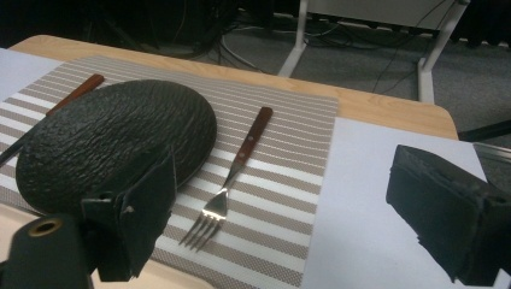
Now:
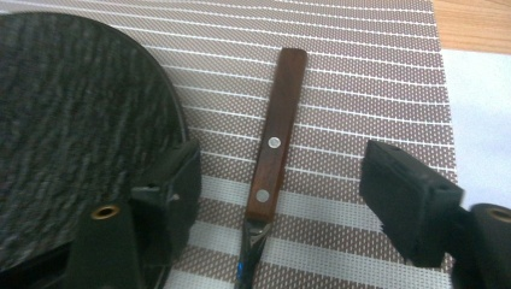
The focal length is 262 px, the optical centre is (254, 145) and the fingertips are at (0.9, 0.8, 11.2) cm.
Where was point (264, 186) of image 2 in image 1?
[243, 151]
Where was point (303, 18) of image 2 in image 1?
[275, 98]
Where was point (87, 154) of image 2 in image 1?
[172, 133]
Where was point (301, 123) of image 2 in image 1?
[264, 136]
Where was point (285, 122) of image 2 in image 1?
[256, 132]
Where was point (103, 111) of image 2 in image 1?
[181, 119]
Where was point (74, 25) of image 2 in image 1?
[175, 86]
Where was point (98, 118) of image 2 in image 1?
[179, 121]
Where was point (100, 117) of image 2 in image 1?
[180, 121]
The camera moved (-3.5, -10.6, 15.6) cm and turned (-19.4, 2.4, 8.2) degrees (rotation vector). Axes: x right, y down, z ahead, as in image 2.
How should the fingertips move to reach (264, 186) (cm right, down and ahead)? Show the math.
Same point in image 1: (243, 151)
Lens distortion: small
Corrected for the turn = (243, 151) rotated by (19.4, -2.4, -8.2) degrees = (225, 62)
Disparity in y = 62 − 186 = -124 px
Pixels from centre = 62 − 145 = -83 px
Depth = (focal length × move down − pixels from centre × move ahead) ÷ disparity = (262 × (-10.6) − (-83) × 15.6) ÷ (-124) = (-2777.2 − (-1294.8)) ÷ (-124) = -1482.4 ÷ (-124) = 12.0 cm
Right of the camera = (x − centre x) × depth ÷ focal length = (264 − 254) × 12.0 ÷ 262 = 0.5 cm
Down from the camera = (y − centre y) × depth ÷ focal length = (186 − 145) × 12.0 ÷ 262 = 1.9 cm
From the fingertips = (right, down, depth) − fingertips = (0.5, 1.9, 12.0) − (0.9, 0.8, 11.2) = (-0.4, 1.1, 0.8) cm
Is that point where the fingertips would close? maybe
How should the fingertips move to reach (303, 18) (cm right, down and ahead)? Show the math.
Same point in image 1: (275, 98)
Lens distortion: small
Corrected for the turn = (275, 98) rotated by (19.4, -2.4, -8.2) degrees = (251, -5)
Disparity in x = 251 − 303 = -52 px
Pixels from centre = 251 − 254 = -3 px
Depth = (focal length × move right − pixels from centre × move ahead) ÷ disparity = (262 × (-3.5) − (-3) × 15.6) ÷ (-52) = (-917 − (-46.8)) ÷ (-52) = -870.2 ÷ (-52) = 16.7 cm
Right of the camera = (x − centre x) × depth ÷ focal length = (303 − 254) × 16.7 ÷ 262 = 3.1 cm
Down from the camera = (y − centre y) × depth ÷ focal length = (18 − 145) × 16.7 ÷ 262 = -8.1 cm
From the fingertips = (right, down, depth) − fingertips = (3.1, -8.1, 16.7) − (0.9, 0.8, 11.2) = (2.2, -8.9, 5.5) cm
Is that point where the fingertips would close? no
